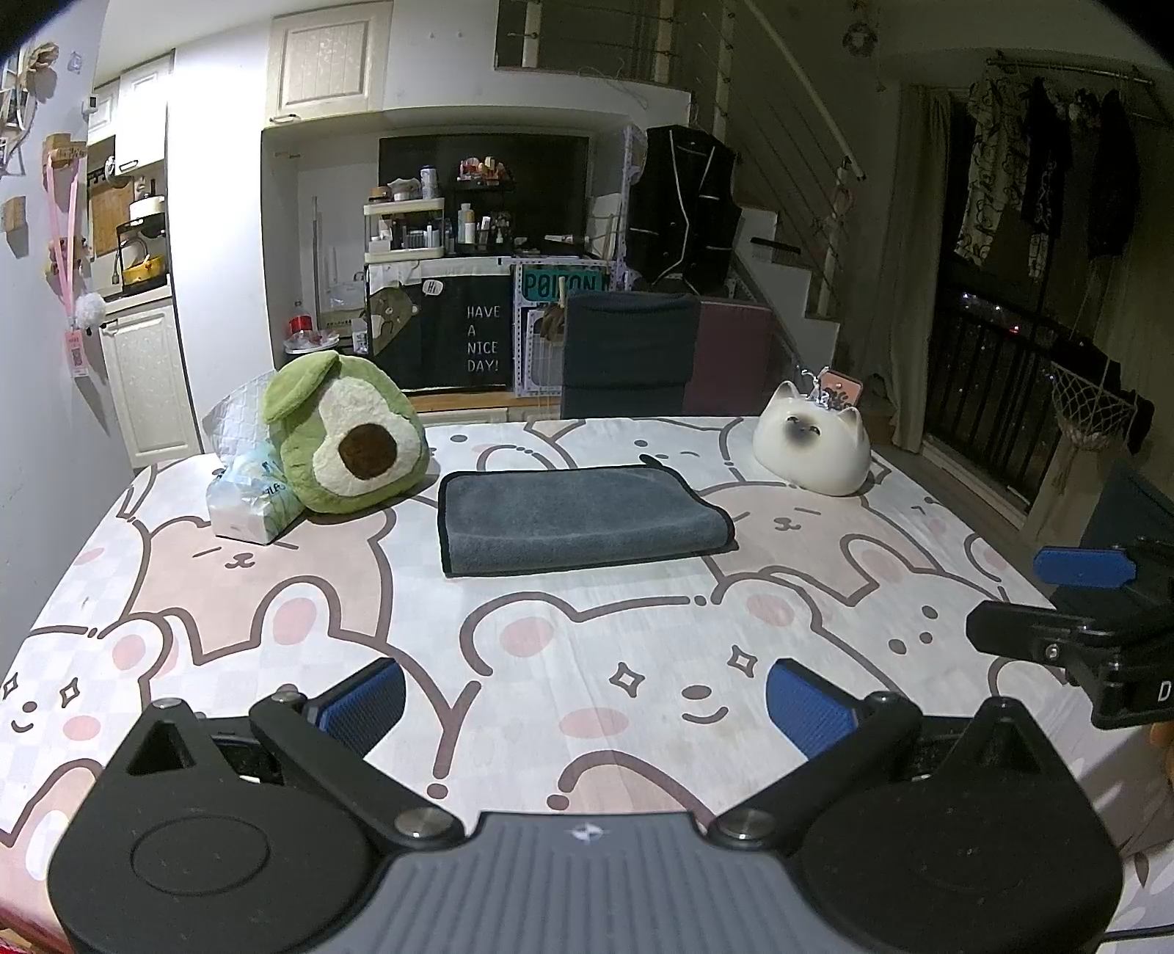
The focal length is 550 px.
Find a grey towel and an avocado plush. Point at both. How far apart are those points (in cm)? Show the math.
Grey towel: at (503, 521), depth ≈ 56.8 cm
Avocado plush: at (348, 435), depth ≈ 54.9 cm
Offset across the image ≈ 19.5 cm
Depth offset = 56.8 − 54.9 = 1.9 cm
Straight-line distance = √(offset across the image² + depth offset²) = √(19.5² + 1.9²) = 19.6 cm
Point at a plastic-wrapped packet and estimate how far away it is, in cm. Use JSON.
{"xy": [254, 505], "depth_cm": 49.9}
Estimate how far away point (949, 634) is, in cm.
46.8
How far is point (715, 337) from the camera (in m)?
2.026
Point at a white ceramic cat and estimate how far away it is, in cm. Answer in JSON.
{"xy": [817, 448], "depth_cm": 66.6}
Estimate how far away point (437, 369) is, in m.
2.204
